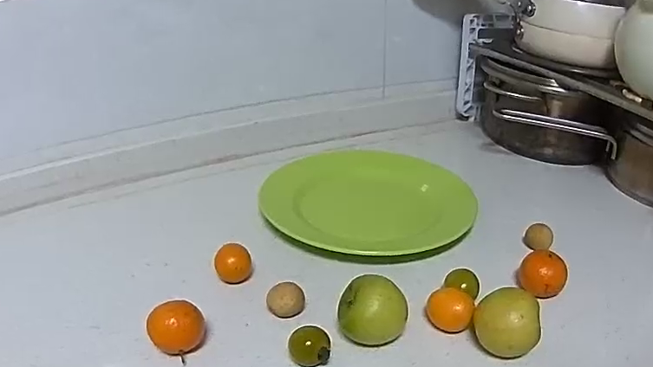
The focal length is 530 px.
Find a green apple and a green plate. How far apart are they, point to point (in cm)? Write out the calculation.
Green apple: at (371, 312), depth ≈ 36.1 cm
Green plate: at (352, 202), depth ≈ 56.1 cm
Difference in the image plane ≈ 9.2 cm
Depth difference = 56.1 - 36.1 = 20.0 cm
Total distance = √(difference in the image plane² + depth difference²) = √(9.2² + 20.0²) = 22.0 cm
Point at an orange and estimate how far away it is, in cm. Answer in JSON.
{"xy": [448, 305], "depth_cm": 38.0}
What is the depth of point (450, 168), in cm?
64.0
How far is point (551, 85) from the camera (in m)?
0.592
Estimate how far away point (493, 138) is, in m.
0.713
